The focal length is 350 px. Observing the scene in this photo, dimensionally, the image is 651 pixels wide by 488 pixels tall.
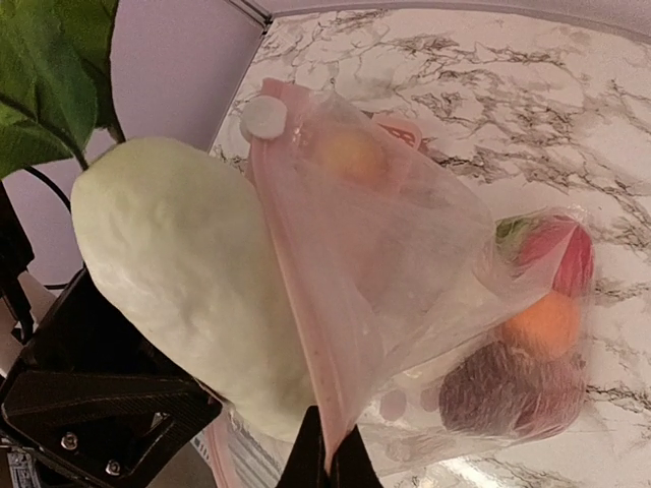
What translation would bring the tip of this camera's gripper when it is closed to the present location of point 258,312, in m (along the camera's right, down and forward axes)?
(-0.018, -0.032, 0.003)

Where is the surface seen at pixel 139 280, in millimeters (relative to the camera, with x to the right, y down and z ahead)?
(-46, 10, 82)

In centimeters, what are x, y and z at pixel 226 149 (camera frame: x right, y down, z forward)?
(-17.4, -17.5, 64.4)

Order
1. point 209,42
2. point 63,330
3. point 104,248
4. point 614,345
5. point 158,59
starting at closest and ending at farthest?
point 104,248 < point 63,330 < point 614,345 < point 158,59 < point 209,42

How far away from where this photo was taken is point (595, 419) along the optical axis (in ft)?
0.76

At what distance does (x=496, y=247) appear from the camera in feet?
0.97

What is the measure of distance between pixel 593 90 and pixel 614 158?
0.08 metres

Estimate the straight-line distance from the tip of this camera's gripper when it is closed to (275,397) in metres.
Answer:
0.02

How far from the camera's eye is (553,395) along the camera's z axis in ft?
0.79

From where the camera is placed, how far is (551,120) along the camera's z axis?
12.10 inches

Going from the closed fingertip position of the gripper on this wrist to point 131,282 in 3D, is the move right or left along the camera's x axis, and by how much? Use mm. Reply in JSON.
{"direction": "left", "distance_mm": 49}

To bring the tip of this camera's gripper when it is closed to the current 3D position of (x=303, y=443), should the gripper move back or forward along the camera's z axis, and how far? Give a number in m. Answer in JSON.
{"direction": "back", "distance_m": 0.018}

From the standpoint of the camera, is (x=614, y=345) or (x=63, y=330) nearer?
(x=63, y=330)

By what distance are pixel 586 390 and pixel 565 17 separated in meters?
0.43

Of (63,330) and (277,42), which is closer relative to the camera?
(63,330)

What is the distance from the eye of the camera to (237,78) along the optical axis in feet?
2.43

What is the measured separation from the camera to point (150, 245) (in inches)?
3.25

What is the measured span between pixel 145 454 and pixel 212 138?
74.9cm

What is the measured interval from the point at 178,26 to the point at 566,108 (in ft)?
2.31

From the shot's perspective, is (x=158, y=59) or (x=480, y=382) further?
(x=158, y=59)

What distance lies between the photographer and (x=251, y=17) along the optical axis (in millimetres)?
688

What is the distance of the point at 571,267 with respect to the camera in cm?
24.8

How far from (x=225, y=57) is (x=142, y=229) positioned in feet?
2.49

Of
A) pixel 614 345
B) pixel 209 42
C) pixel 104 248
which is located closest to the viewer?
pixel 104 248

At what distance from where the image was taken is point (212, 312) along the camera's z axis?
0.09 m

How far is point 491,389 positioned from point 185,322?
0.912 ft

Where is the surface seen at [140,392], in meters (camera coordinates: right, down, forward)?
(-0.050, 0.043, 0.085)
